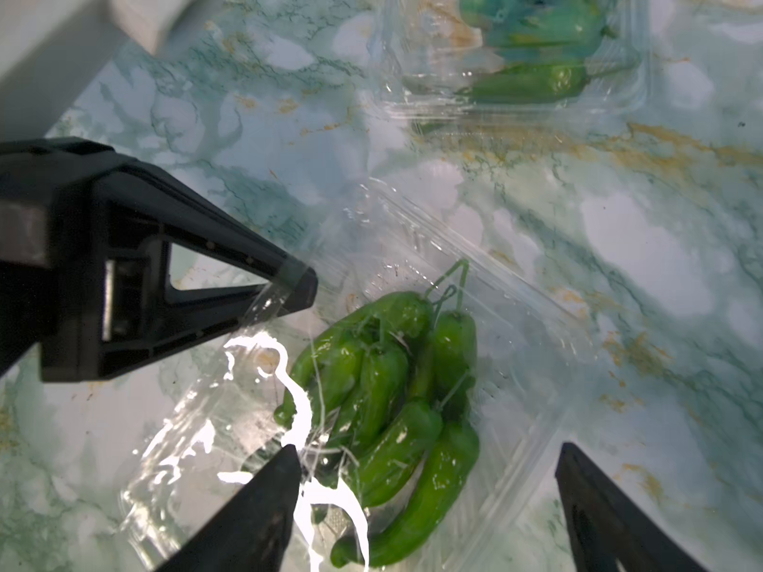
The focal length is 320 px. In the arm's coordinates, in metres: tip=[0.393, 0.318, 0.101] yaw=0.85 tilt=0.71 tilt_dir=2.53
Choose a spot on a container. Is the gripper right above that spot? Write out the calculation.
Container: at (378, 249)
Where the gripper would land: (431, 428)
Offset right in the picture ≈ -0.036 m
Offset up in the picture ≈ 0.092 m
Picture right, in the arm's axes = (cos(yaw), sin(yaw)) = (cos(0.85), sin(0.85)) = (0.660, 0.751)
Picture up, in the arm's axes = (-sin(yaw), cos(yaw)) = (-0.751, 0.660)
Move = offset right × picture right + offset up × picture up = -0.036 × (0.660, 0.751) + 0.092 × (-0.751, 0.660) = (-0.093, 0.034) m
Target = tip + move = (0.393, 0.318) + (-0.093, 0.034) = (0.300, 0.352) m
Distance to move = √((-0.093)² + 0.034²) = 0.099 m
Lined up (within 0.02 m)? 0.099 ≥ 0.02, so no
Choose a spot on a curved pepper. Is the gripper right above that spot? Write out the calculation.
Curved pepper: at (454, 454)
Where the gripper would land: (431, 428)
Offset right in the picture ≈ 0.010 m
Offset up in the picture ≈ -0.011 m
Picture right, in the arm's axes = (cos(yaw), sin(yaw)) = (cos(0.85), sin(0.85)) = (0.660, 0.751)
Picture up, in the arm's axes = (-sin(yaw), cos(yaw)) = (-0.751, 0.660)
Move = offset right × picture right + offset up × picture up = 0.010 × (0.660, 0.751) + (-0.011) × (-0.751, 0.660) = (0.015, 0.000) m
Target = tip + move = (0.393, 0.318) + (0.015, 0.000) = (0.408, 0.318) m
Distance to move = √(0.015² + 0.000²) = 0.015 m
Lined up (within 0.02 m)? 0.015 < 0.02, so yes
